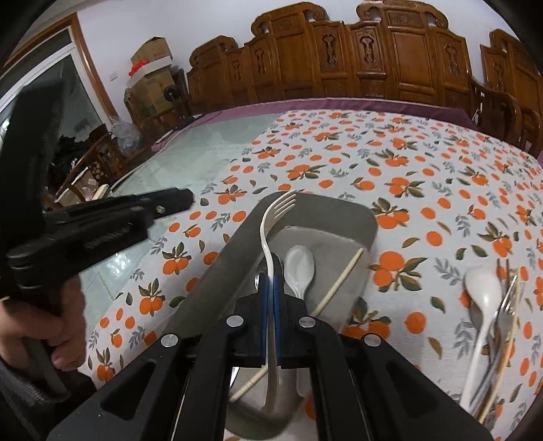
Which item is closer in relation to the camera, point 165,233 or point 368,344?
point 368,344

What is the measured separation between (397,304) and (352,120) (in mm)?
446

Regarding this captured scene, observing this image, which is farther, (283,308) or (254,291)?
(254,291)

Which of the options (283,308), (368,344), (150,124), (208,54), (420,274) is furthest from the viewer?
(150,124)

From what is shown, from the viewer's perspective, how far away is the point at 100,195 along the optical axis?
46.5 cm

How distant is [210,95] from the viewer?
1.43 m

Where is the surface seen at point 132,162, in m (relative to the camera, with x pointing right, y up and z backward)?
(-1.139, 0.550, -1.400)

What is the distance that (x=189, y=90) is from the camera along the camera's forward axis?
1499 millimetres

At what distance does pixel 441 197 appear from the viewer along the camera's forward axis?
21.5 centimetres

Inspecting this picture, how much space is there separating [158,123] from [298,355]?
189.5 cm

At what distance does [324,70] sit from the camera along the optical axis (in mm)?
919

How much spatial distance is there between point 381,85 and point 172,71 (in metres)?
1.87

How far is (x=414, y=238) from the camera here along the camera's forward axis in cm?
19.3

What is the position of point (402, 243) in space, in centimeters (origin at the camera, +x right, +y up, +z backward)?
(14.4, -1.6, -19.5)

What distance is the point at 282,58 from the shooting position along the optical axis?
0.99 m

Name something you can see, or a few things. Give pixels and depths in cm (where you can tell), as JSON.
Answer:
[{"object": "grey tray", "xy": [360, 210], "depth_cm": 17.9}, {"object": "white plastic fork", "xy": [272, 217]}, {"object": "chopstick", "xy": [339, 282], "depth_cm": 18.9}, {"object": "white spoon", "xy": [482, 288]}]

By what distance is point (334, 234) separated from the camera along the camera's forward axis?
22.6 cm

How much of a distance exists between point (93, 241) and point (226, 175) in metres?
0.34
